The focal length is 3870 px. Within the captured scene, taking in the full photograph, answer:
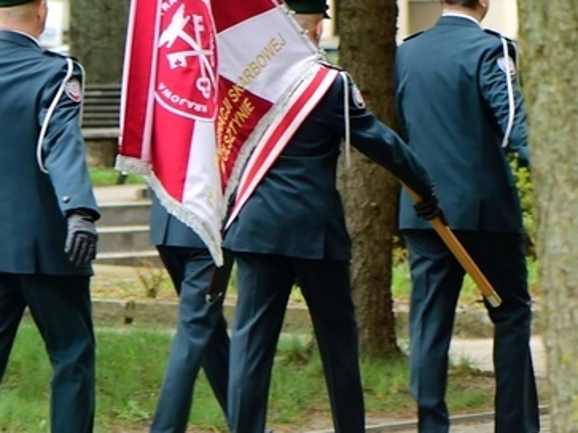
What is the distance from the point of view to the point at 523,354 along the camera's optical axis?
16337 mm

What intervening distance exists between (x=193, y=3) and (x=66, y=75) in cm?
110

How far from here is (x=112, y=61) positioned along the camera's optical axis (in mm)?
45655

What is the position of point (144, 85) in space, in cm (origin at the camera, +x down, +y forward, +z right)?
(-49, 1443, -54)

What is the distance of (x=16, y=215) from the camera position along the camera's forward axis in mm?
13626

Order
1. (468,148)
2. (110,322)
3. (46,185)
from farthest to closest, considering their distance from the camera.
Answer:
(110,322) → (468,148) → (46,185)

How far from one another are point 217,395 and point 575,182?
27.0ft

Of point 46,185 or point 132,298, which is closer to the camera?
point 46,185

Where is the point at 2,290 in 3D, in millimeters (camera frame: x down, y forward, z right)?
(265, 13875, -1025)

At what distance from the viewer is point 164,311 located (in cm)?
2568

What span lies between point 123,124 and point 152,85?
0.19m

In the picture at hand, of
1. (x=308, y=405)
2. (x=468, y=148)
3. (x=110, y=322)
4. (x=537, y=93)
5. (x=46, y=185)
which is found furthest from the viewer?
(x=110, y=322)

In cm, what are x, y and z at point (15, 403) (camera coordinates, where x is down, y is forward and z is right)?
(87, 1797, -127)

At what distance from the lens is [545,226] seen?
30.9ft

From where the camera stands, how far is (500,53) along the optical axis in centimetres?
1602

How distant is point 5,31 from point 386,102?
25.0 feet

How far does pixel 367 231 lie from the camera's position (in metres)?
21.0

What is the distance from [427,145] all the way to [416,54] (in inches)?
15.2

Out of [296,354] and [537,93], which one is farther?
[296,354]

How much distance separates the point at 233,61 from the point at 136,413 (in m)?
3.95

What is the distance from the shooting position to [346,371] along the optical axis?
1509 cm

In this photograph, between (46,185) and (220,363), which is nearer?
(46,185)

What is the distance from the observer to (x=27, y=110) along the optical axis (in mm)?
13628
